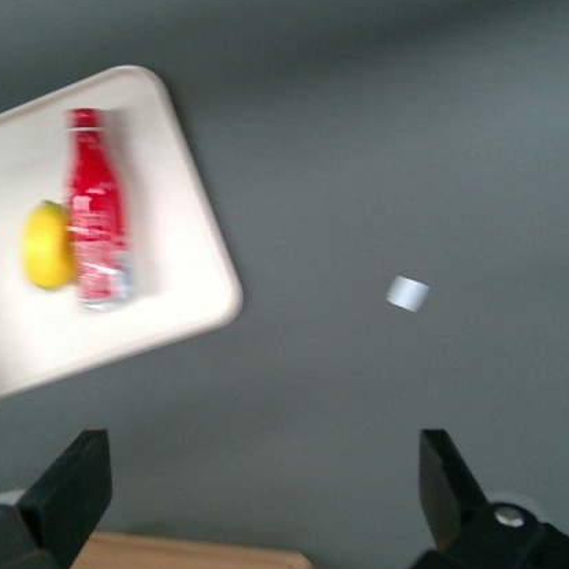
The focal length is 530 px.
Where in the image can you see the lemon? 47,246
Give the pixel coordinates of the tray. 197,278
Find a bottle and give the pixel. 96,220
